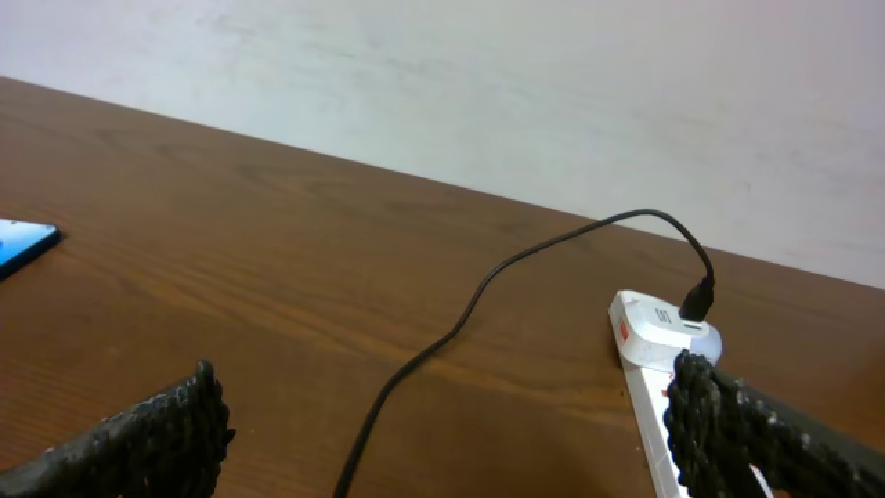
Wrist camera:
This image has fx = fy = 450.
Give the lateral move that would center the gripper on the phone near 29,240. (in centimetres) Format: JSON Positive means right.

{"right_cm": -33.4}

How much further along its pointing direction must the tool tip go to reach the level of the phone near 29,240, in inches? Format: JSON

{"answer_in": 10.1}

